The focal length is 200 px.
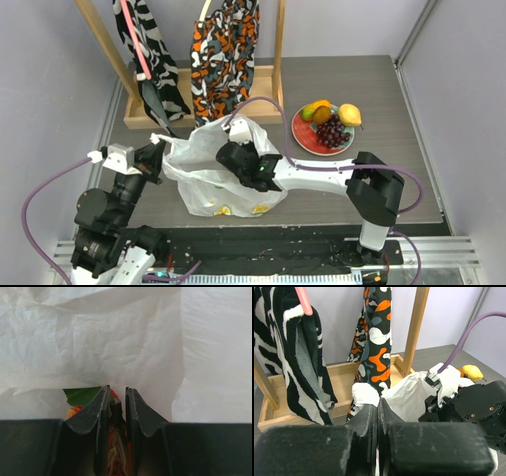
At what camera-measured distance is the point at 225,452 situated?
3.2 centimetres

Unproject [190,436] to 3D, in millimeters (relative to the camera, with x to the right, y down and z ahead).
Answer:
(11, 9, 33)

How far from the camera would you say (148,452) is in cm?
5.3

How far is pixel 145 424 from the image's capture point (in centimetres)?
8.3

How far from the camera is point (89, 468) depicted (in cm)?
6.2

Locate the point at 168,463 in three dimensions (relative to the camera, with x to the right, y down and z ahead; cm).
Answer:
(0.7, 1.4, 3.5)

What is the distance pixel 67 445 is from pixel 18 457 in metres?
0.012

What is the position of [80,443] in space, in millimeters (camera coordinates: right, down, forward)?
(-11, 15, 47)

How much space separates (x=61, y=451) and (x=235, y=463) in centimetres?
3.1

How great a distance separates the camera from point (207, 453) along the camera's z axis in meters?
0.032

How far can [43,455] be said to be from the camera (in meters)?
0.032

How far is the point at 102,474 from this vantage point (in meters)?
0.079

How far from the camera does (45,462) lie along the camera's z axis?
0.032 metres

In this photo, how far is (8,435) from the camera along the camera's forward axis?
0.109 feet
